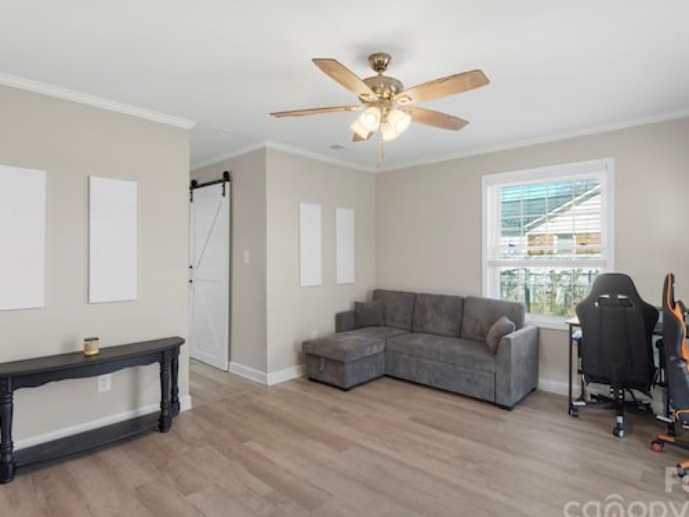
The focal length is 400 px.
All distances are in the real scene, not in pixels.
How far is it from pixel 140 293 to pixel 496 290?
358 cm

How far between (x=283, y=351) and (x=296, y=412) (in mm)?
1002

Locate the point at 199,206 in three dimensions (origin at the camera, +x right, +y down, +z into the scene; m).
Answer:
(-1.87, -0.67, 5.36)

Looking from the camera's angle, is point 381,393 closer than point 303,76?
No

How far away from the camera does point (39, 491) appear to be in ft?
8.28

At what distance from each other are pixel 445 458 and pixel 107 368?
2.45 meters

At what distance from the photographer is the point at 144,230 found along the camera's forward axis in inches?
139

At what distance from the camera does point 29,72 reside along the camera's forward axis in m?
2.82

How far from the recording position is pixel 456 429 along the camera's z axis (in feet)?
10.6

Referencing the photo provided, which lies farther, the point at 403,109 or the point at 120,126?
the point at 120,126

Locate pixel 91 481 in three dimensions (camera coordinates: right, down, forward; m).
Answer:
(-1.56, 1.38, 2.61)

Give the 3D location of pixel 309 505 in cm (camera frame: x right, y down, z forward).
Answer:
(-19, 138, 230)

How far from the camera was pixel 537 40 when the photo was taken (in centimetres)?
224

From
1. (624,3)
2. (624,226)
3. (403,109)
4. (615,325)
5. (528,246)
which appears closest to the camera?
(624,3)

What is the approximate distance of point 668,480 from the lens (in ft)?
7.91

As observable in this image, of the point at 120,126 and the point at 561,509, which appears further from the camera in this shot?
the point at 120,126

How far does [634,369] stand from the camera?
9.77ft

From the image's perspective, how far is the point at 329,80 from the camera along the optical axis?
110 inches

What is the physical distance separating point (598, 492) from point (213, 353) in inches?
166

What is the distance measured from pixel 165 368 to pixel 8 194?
163 centimetres

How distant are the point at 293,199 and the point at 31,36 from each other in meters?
2.65

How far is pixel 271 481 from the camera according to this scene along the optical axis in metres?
2.55

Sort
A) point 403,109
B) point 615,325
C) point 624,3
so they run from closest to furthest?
1. point 624,3
2. point 403,109
3. point 615,325
